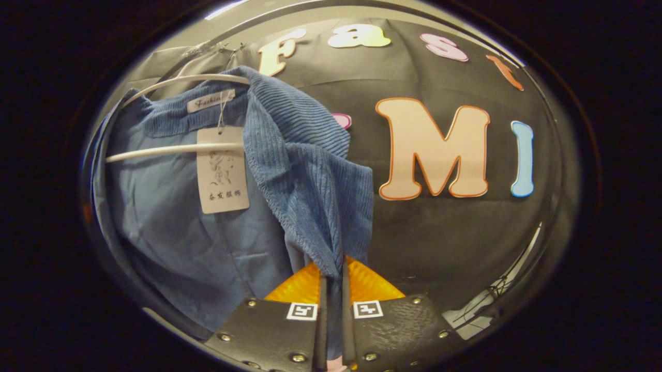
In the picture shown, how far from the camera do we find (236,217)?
0.141 metres

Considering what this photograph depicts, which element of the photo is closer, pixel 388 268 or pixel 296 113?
pixel 296 113

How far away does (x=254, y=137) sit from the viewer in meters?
0.096

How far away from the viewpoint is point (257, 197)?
143 millimetres

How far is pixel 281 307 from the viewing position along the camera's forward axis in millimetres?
59

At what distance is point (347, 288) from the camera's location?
0.085 metres

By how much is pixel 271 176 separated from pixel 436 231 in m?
0.480

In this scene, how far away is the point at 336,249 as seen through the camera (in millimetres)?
120

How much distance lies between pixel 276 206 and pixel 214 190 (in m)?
0.072

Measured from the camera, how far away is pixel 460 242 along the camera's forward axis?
0.382 meters

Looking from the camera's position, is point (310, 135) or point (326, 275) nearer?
point (326, 275)

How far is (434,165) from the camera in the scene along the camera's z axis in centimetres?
36.7

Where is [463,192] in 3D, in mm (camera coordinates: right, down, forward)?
(373, 7, 364)

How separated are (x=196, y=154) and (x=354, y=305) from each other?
6.74 inches

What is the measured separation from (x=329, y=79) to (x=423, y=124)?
0.327m

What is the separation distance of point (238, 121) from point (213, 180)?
66 millimetres

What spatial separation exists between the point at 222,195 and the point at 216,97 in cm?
10.9

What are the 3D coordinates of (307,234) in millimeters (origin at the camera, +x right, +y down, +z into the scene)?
(-17, 35, 111)

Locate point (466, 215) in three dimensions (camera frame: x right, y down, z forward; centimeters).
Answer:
(39.8, 8.4, 37.1)

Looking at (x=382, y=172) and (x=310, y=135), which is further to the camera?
(x=382, y=172)

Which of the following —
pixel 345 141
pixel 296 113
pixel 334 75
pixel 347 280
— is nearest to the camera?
pixel 347 280

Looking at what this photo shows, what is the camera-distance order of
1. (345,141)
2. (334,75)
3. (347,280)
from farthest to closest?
(334,75), (345,141), (347,280)

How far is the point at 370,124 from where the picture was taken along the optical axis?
1.333ft
